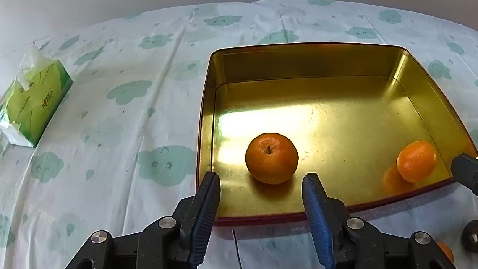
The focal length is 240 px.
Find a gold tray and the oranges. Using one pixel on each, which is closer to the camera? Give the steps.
Gold tray: at (335, 57), depth ~ 25.8 cm
Oranges: at (272, 158), depth ~ 17.4 cm
Compare the depths: 17.4 < 25.8
Closer: oranges
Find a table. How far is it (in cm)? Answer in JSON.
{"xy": [105, 125], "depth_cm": 23.8}
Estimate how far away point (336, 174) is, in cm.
19.5
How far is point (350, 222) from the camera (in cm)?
7.5
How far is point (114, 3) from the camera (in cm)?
53.8
